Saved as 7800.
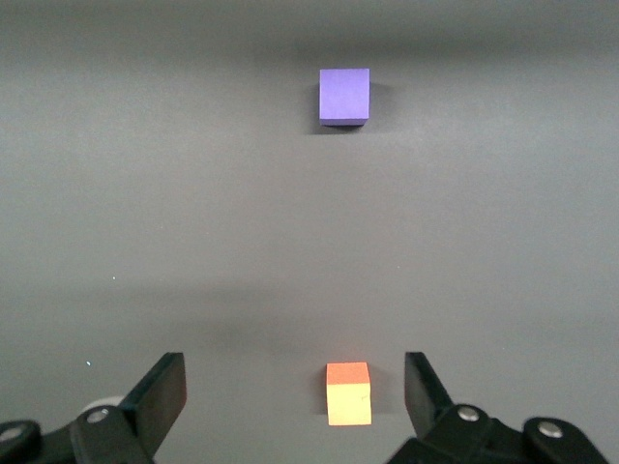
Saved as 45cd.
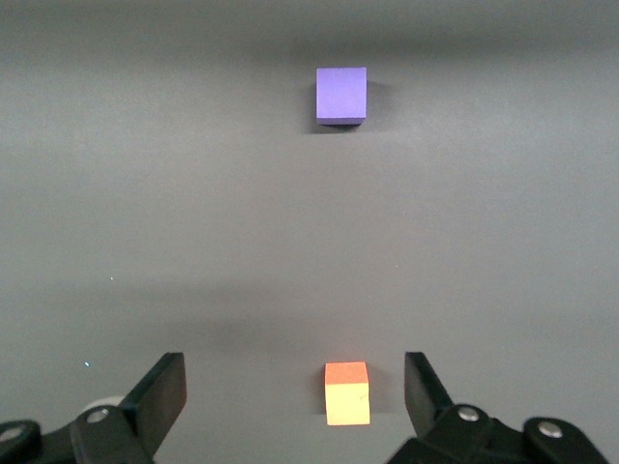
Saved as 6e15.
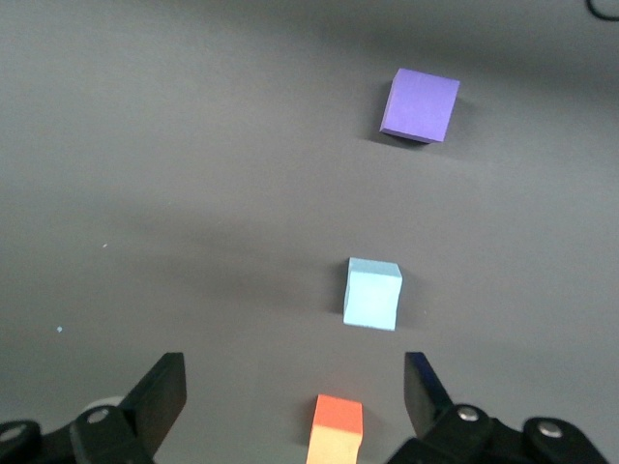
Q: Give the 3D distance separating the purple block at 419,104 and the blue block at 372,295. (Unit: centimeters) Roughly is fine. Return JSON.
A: {"estimate_cm": 20}
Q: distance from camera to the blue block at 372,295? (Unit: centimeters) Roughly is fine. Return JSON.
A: {"estimate_cm": 40}
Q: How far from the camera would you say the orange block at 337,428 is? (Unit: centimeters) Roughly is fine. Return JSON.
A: {"estimate_cm": 45}
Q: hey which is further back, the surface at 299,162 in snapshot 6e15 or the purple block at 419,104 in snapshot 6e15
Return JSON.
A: {"estimate": "surface at 299,162 in snapshot 6e15"}
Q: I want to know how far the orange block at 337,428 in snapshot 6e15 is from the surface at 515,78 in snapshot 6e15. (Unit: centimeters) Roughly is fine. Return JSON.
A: {"estimate_cm": 45}
